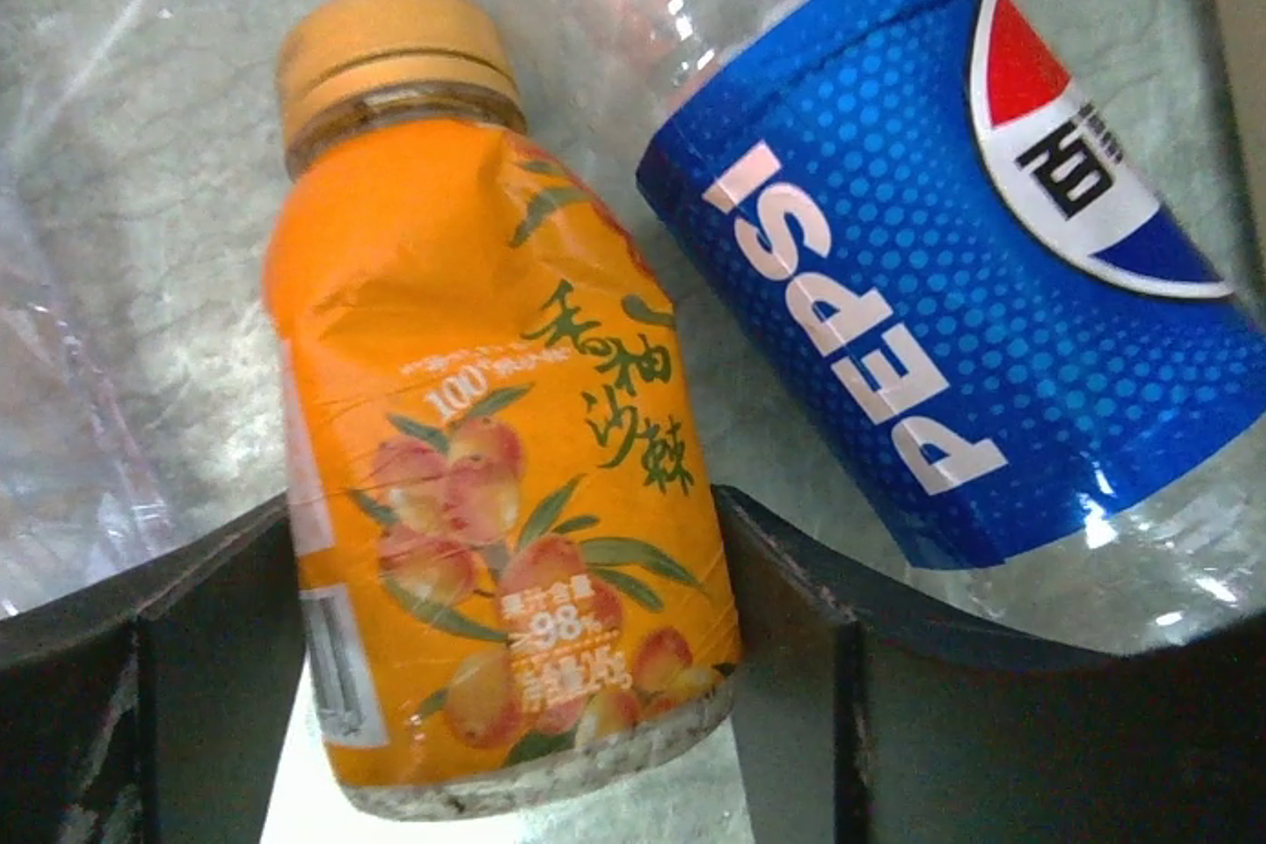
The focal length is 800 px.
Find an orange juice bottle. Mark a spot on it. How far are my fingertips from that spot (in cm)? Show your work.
Where the fingertips would meet: at (515, 502), depth ≈ 14.9 cm
Orange juice bottle: at (523, 638), depth ≈ 9.2 cm
Forward = object depth − fingertip depth = 9.2 − 14.9 = -5.7 cm
Right of the fingertips ≈ 0.3 cm
Down from the fingertips ≈ 0.9 cm
Total distance = √(forward² + right² + down²) = √((-5.7)² + 0.3² + 0.9²) = 5.8 cm
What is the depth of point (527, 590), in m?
0.093
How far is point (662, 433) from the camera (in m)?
0.106
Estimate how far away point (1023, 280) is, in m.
0.098
